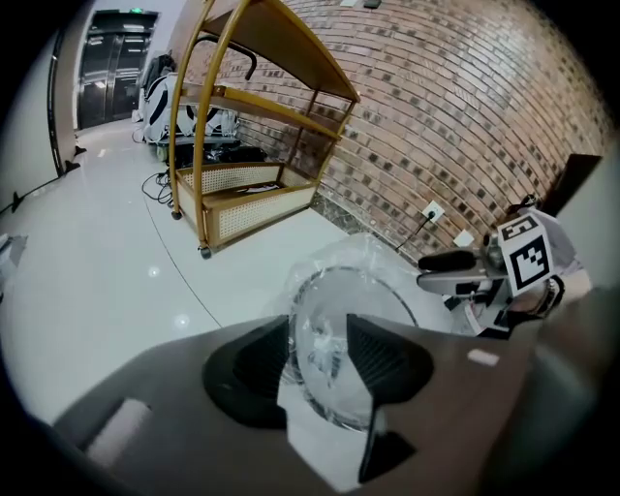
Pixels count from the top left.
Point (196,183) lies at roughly 26.3 centimetres from the camera.
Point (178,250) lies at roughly 38.1 centimetres from the camera.
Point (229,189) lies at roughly 62.7 centimetres from the camera.
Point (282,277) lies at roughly 48.8 centimetres from the camera.
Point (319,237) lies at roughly 73.6 centimetres from the camera.
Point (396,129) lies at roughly 53.3 centimetres from the camera.
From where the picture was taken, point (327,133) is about 51.9 centimetres away.
